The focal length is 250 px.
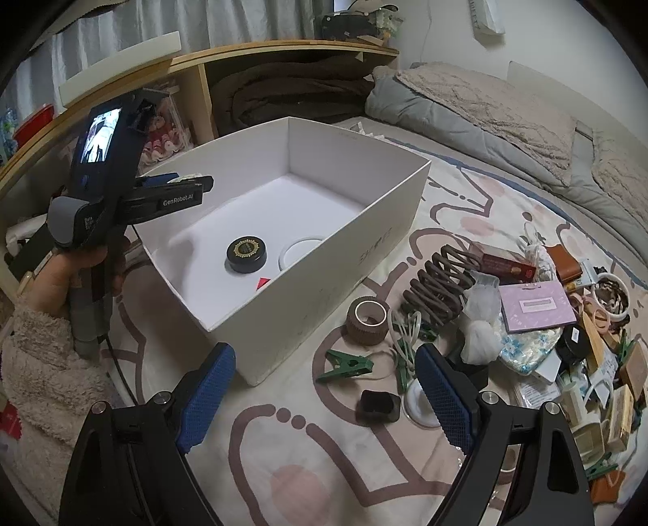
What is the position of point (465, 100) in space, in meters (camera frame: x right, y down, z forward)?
(0.458, -0.585, 0.568)

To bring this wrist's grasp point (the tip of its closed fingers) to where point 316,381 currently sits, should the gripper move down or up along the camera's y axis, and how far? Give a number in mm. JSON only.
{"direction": "down", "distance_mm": 54}

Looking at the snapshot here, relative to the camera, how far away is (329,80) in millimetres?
587

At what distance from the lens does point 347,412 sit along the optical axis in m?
0.191

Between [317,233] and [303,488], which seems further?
[317,233]

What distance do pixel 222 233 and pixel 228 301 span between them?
121 millimetres

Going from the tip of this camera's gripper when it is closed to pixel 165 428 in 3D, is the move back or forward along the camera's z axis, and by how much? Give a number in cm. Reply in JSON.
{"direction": "back", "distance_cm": 7.8}

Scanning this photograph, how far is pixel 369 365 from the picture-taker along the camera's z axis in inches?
7.35

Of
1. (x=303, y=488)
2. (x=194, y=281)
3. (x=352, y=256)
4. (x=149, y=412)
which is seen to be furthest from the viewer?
(x=194, y=281)

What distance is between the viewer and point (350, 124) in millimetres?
724

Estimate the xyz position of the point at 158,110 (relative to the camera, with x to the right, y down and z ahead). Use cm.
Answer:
(-45.4, -46.0, 45.2)

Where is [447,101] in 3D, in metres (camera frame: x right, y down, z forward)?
(0.398, -0.582, 0.594)

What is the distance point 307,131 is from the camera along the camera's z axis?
366 mm

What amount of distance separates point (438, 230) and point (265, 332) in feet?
0.987

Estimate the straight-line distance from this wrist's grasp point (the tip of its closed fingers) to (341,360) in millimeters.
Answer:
83

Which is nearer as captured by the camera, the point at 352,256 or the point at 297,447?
the point at 297,447

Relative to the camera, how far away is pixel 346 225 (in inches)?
6.92

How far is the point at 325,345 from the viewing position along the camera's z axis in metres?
0.234

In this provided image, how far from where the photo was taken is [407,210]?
0.933 feet

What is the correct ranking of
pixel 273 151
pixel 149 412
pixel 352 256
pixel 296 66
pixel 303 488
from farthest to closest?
pixel 296 66 > pixel 273 151 > pixel 352 256 > pixel 303 488 > pixel 149 412

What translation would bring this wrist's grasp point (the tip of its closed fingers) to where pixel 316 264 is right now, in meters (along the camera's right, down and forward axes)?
(-0.007, -0.047, 0.043)

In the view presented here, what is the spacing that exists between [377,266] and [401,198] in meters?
0.091

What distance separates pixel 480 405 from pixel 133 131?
24.4 centimetres

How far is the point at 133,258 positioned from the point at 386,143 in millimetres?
405

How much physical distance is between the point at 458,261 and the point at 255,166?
344mm

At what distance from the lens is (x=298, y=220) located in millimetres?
360

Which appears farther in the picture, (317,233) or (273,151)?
(273,151)
